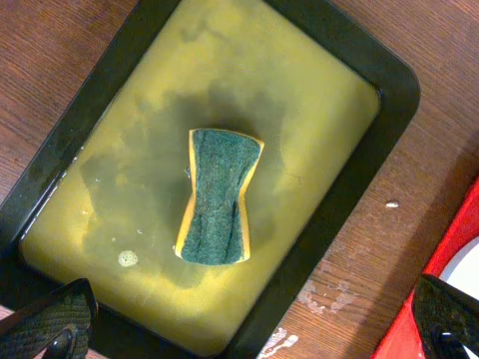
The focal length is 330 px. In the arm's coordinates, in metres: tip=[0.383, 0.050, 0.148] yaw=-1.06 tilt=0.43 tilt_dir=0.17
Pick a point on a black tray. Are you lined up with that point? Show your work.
Black tray: at (8, 282)
Spot straight below the gripper: (225, 221)
Error right in the image ≈ -0.138 m
Error up in the image ≈ -0.038 m
Image right, in the arm's axes = (cos(yaw), sin(yaw)) = (cos(-1.06), sin(-1.06)) = (0.489, -0.872)
Image up, in the arm's axes = (-sin(yaw), cos(yaw)) = (0.872, 0.489)
Move = error right × image right + error up × image up = -0.138 × (0.489, -0.872) + (-0.038) × (0.872, 0.489) = (-0.101, 0.102) m
New position = tip + move = (0.383, 0.050) + (-0.101, 0.102) = (0.282, 0.152) m
Distance to move = √((-0.101)² + 0.102²) = 0.144 m
Lined up (within 0.02 m)? 0.144 ≥ 0.02, so no
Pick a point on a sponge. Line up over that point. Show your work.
Sponge: at (212, 244)
Spot straight below the gripper: (225, 221)
Error right in the image ≈ -0.009 m
Error up in the image ≈ -0.016 m
Image right, in the arm's axes = (cos(yaw), sin(yaw)) = (cos(-1.06), sin(-1.06)) = (0.489, -0.872)
Image up, in the arm's axes = (-sin(yaw), cos(yaw)) = (0.872, 0.489)
Move = error right × image right + error up × image up = -0.009 × (0.489, -0.872) + (-0.016) × (0.872, 0.489) = (-0.018, 0.000) m
New position = tip + move = (0.383, 0.050) + (-0.018, 0.000) = (0.365, 0.050) m
Distance to move = √((-0.018)² + 0.000²) = 0.018 m
Lined up before moving (within 0.02 m)? 0.018 < 0.02, so yes
